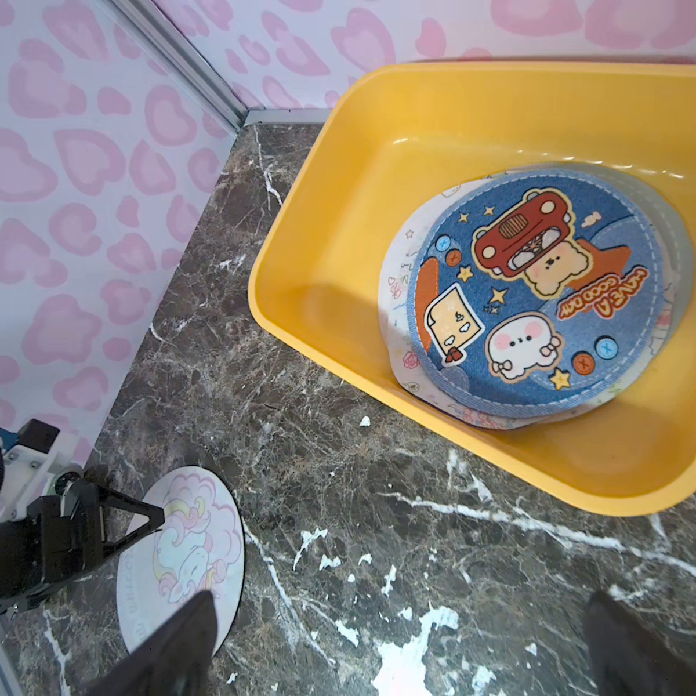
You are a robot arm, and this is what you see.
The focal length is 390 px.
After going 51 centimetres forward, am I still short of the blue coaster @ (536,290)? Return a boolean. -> False
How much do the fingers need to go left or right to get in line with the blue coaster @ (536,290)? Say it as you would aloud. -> Right nine centimetres.
